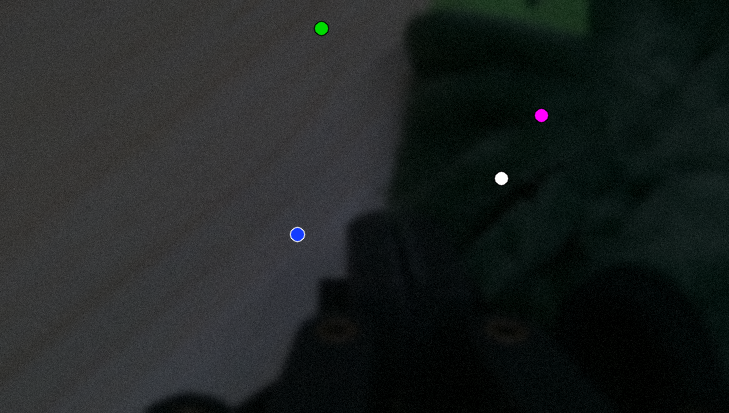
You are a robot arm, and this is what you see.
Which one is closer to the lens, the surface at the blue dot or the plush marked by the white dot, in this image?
The plush marked by the white dot

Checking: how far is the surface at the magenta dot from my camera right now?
11.6 cm

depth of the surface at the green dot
18.0 cm

